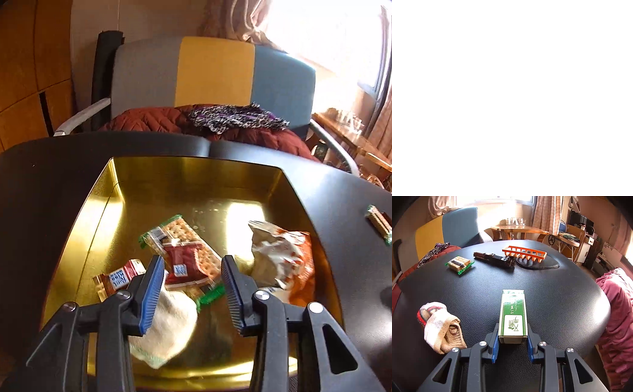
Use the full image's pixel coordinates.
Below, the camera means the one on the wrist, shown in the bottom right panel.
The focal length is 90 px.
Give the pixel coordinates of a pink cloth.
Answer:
[618, 316]

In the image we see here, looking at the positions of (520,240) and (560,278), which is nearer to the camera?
(560,278)

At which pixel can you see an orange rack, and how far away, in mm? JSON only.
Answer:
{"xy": [524, 254], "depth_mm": 247}

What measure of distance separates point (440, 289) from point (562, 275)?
0.338 metres

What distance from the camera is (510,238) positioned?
735 mm

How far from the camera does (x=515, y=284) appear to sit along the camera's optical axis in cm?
19.6

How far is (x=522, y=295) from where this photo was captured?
0.420 feet

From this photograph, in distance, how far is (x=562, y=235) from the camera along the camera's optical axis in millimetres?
939

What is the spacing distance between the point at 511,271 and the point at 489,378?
8.92 inches

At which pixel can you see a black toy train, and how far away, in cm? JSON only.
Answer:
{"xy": [494, 259], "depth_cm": 23.5}

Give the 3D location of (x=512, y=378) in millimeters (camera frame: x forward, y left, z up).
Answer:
(87, -1, -97)

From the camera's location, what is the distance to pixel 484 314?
145 millimetres

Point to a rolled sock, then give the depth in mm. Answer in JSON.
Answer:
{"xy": [438, 325], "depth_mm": 91}

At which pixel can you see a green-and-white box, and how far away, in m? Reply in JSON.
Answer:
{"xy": [513, 315], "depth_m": 0.107}

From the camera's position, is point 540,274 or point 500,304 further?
point 540,274

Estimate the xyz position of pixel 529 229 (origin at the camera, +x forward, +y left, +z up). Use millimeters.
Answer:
(702, -174, 725)

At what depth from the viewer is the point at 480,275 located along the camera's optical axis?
8.39 inches

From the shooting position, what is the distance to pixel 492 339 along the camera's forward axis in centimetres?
8.5

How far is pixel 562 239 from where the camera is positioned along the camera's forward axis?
38.60 inches

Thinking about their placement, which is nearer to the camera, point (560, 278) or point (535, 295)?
point (535, 295)

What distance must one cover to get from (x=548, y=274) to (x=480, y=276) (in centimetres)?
17.7

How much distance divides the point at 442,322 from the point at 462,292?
9.4 cm

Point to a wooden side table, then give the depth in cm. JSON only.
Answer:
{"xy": [520, 228], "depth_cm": 66.7}
